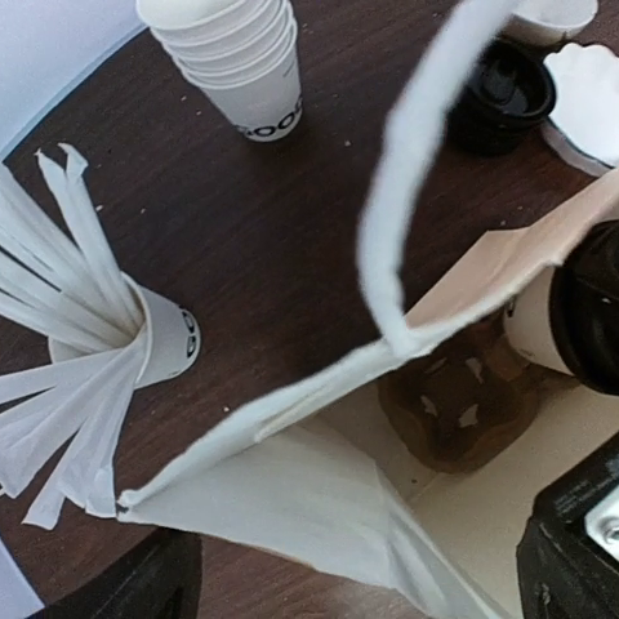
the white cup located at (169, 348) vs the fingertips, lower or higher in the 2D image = higher
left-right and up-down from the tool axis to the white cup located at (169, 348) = 0.13m left; 0.05m down
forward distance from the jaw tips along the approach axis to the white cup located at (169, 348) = 0.19m
